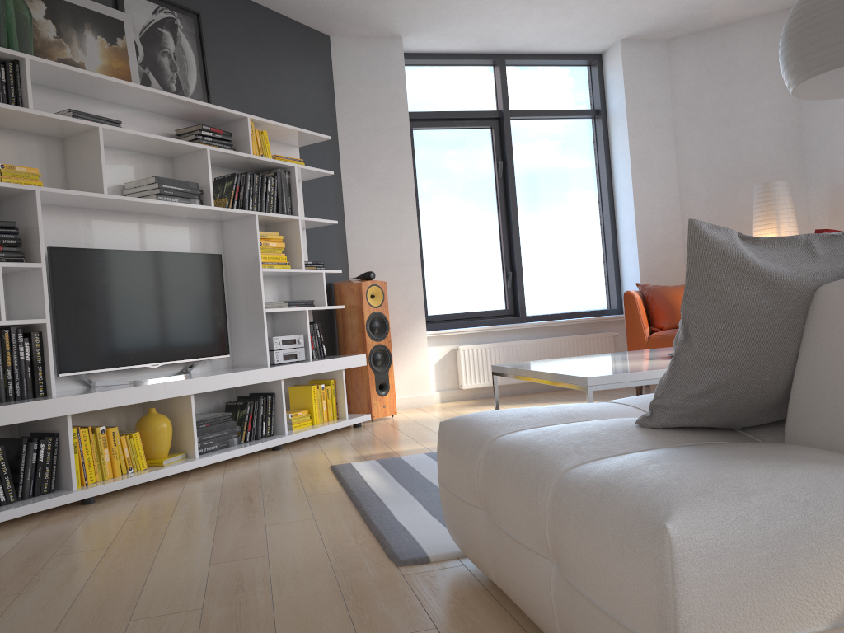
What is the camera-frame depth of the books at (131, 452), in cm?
359.3
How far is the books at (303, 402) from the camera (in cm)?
481.1
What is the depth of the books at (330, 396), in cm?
498.9
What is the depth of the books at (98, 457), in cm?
343.7
